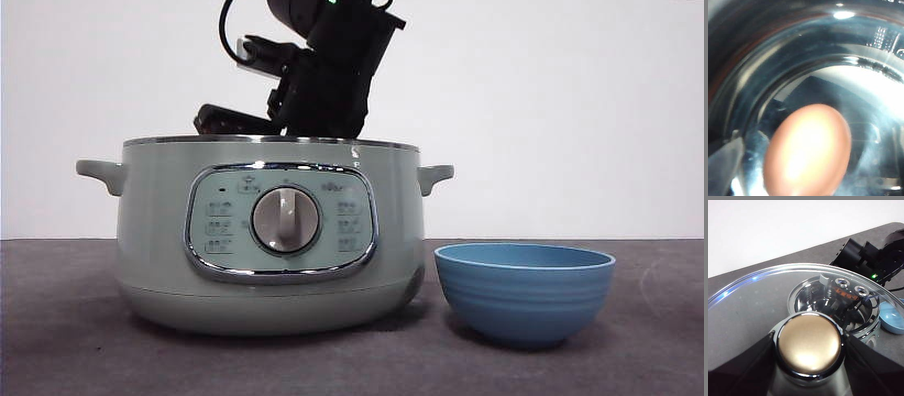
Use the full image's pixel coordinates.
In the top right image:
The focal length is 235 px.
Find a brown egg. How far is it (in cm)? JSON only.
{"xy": [807, 158], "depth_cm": 10.7}
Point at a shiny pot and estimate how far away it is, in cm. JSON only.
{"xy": [809, 35], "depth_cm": 14.2}
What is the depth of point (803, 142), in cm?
11.0
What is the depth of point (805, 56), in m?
0.156
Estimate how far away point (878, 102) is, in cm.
15.3
